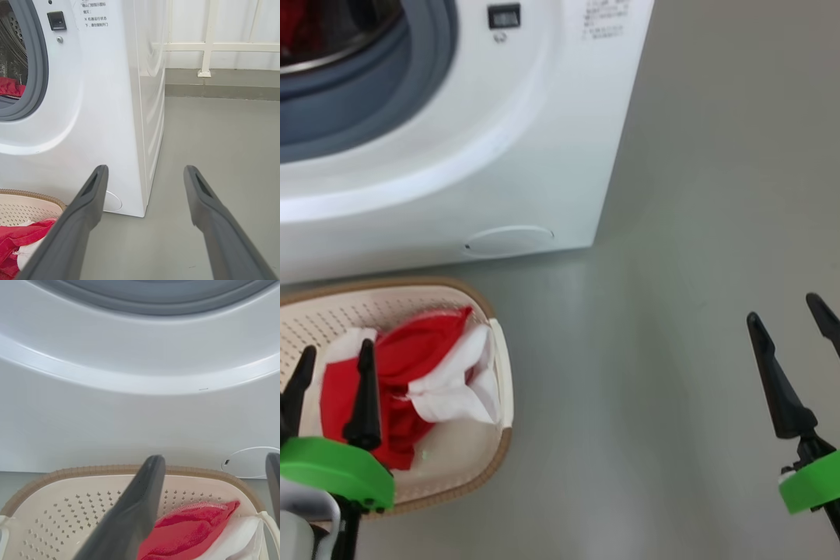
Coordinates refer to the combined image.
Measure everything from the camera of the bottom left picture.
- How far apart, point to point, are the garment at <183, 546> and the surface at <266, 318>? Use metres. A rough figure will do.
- My estimate is 0.27 m.
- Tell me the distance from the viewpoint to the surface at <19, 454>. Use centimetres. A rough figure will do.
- Estimated at 43 cm.
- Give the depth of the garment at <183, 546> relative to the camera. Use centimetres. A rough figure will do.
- The camera is 30 cm from the garment at <183, 546>.
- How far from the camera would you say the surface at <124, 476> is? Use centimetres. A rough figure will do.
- It's 34 cm away.
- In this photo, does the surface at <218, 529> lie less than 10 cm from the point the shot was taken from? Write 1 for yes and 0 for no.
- 0
